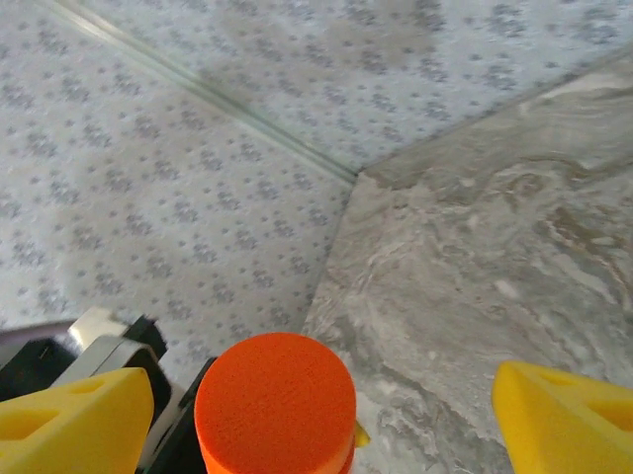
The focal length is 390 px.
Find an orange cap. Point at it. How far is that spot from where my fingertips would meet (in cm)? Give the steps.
Where the fingertips would meet: pixel (322, 383), depth ≈ 9.3 cm
Orange cap: pixel (275, 399), depth ≈ 11.9 cm
Ahead = object depth - fingertip depth = 11.9 - 9.3 = 2.6 cm
Right of the fingertips ≈ -1.4 cm
Down from the fingertips ≈ 1.5 cm
Total distance = √(ahead² + right² + down²) = √(2.6² + (-1.4)² + 1.5²) = 3.3 cm
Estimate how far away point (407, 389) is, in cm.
45.5
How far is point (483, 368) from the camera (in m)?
0.38
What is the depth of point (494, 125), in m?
0.53
